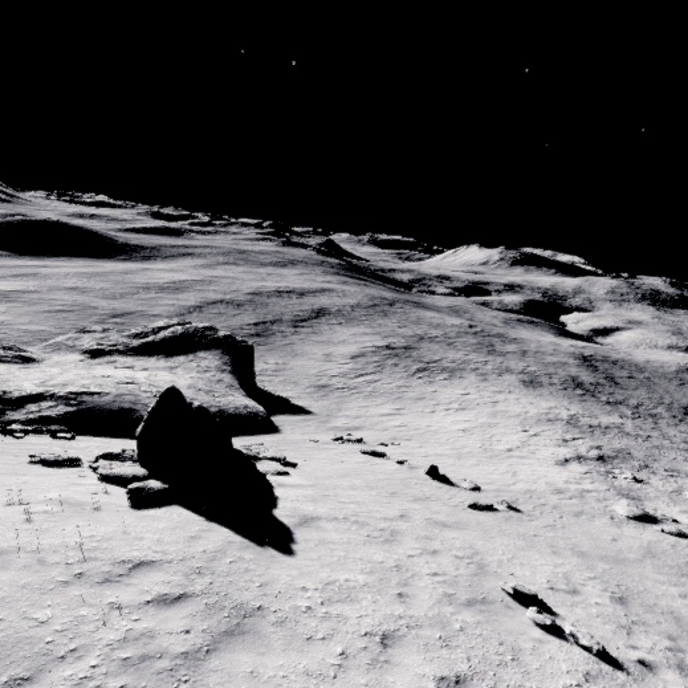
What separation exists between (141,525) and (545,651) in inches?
300

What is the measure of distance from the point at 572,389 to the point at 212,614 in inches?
2034

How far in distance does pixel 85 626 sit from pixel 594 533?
556 inches

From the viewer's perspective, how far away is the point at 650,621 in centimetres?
862

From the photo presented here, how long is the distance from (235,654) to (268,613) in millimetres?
1027

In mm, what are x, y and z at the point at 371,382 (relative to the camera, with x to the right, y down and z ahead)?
(2944, 4177, 44817)

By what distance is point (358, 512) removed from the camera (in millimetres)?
11582

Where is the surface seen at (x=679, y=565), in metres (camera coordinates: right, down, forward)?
(9.51, 6.30, 11.94)

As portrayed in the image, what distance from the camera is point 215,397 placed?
2759 centimetres

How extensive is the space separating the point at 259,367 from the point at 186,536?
39891 millimetres

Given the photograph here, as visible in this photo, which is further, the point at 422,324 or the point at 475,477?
the point at 422,324

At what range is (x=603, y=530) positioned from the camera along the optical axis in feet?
45.5

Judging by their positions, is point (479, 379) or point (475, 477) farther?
point (479, 379)

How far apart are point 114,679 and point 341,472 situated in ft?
40.8

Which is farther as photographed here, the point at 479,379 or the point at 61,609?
the point at 479,379

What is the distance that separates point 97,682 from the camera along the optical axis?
454cm

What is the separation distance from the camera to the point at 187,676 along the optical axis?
4840 mm

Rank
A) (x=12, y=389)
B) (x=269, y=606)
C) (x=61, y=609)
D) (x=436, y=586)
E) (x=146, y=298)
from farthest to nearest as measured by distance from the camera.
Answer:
(x=146, y=298)
(x=12, y=389)
(x=436, y=586)
(x=269, y=606)
(x=61, y=609)

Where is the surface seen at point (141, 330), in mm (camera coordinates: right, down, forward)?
(-19962, -1202, 41744)

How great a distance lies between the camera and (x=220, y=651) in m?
5.35

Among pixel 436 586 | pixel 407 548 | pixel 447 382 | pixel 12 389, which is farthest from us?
pixel 447 382

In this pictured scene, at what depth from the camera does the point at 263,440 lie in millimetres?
22909

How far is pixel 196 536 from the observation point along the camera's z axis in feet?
27.3
